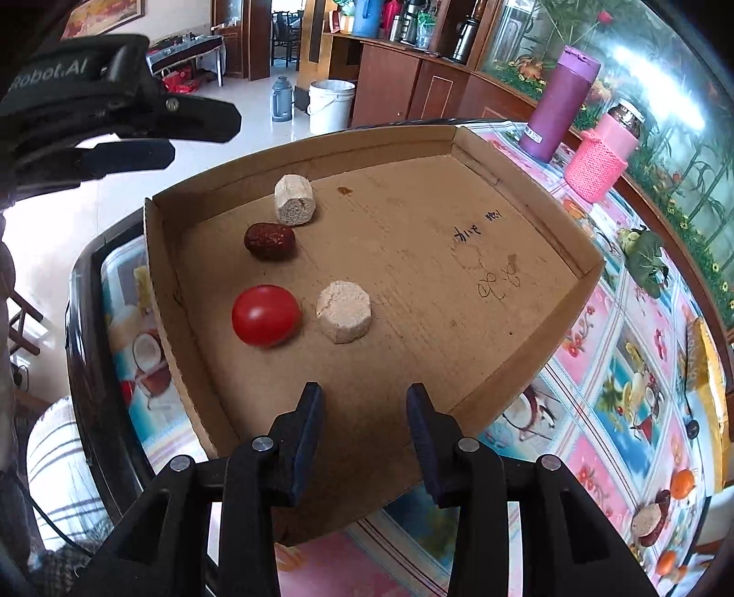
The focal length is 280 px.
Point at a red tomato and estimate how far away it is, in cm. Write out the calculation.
Location: (266, 315)
Edge pixels: (254, 286), (277, 345)
Size in the image = √((277 − 254)² + (345 − 286)²) = 63 px
Physical size ≈ 2.9 cm
Depth = focal length × physical size / size in the image = 280 × 2.9 / 63 = 12.9 cm
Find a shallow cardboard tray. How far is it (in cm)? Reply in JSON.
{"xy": [505, 257], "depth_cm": 19.4}
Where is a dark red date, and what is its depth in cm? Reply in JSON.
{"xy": [269, 241], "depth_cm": 15.0}
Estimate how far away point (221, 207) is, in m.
0.173
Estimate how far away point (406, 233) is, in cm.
18.8
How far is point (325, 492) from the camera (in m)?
0.103
